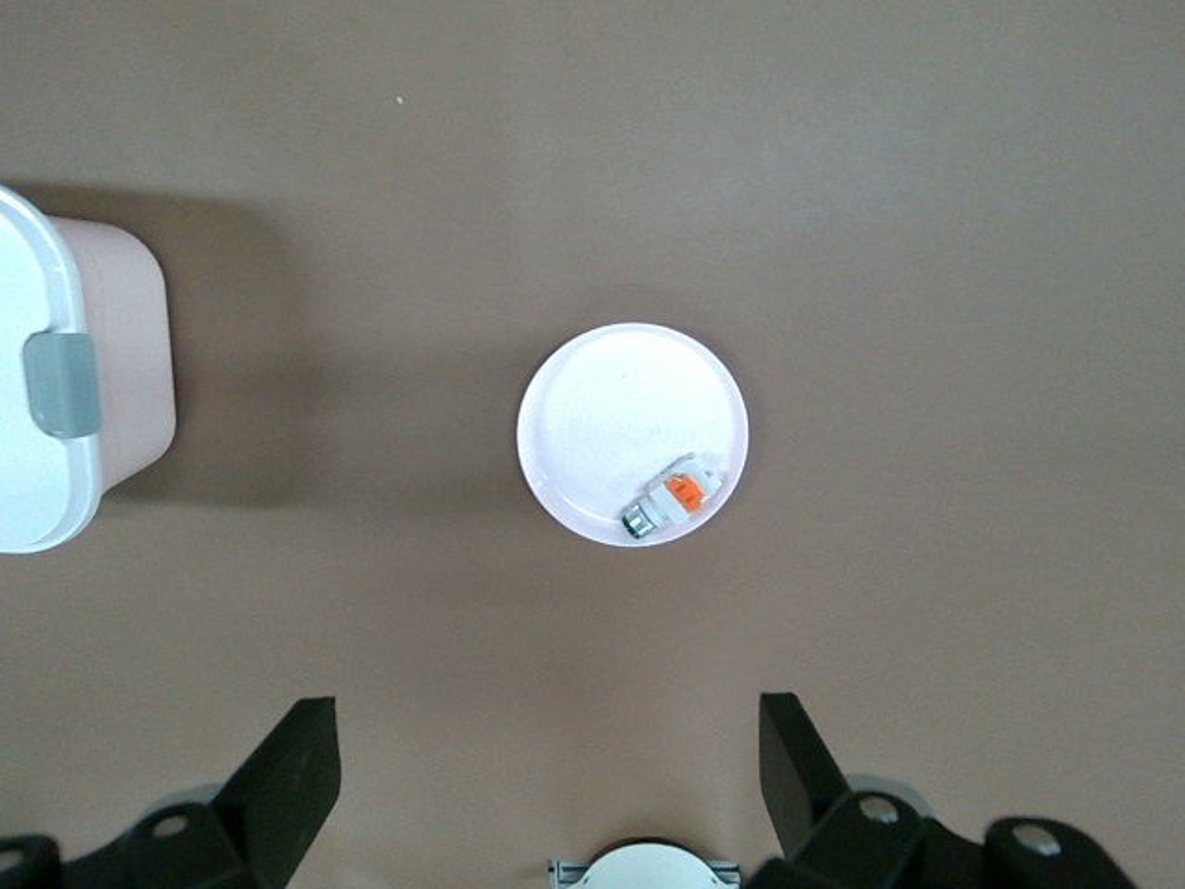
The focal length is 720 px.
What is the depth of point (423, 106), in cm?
53.2
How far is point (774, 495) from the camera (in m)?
0.60
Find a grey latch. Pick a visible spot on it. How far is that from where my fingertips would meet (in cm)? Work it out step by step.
Where the fingertips would meet: pixel (549, 708), depth ≈ 16.4 cm
Grey latch: pixel (60, 360), depth ≈ 42.2 cm
Forward = object depth - fingertip depth = 42.2 - 16.4 = 25.8 cm
Right of the fingertips ≈ -30.8 cm
Down from the fingertips ≈ -11.2 cm
Total distance = sqrt(forward^2 + right^2 + down^2) = sqrt(25.8^2 + (-30.8)^2 + (-11.2)^2) = 41.7 cm
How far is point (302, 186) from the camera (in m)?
0.55
